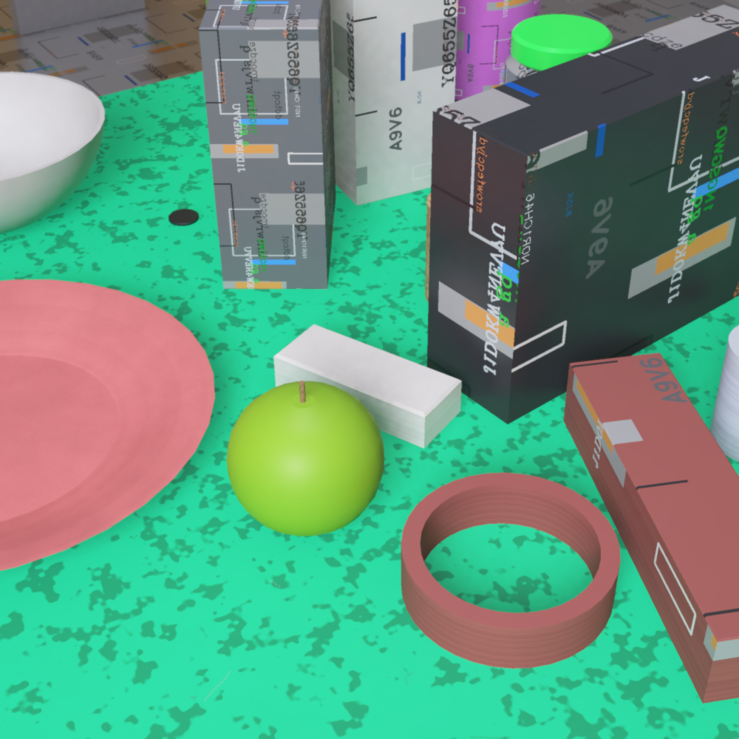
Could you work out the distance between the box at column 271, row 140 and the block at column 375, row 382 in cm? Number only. 15.3
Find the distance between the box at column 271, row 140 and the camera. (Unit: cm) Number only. 66.0
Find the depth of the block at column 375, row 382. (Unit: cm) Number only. 60.7
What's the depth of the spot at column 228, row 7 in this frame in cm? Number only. 64.6
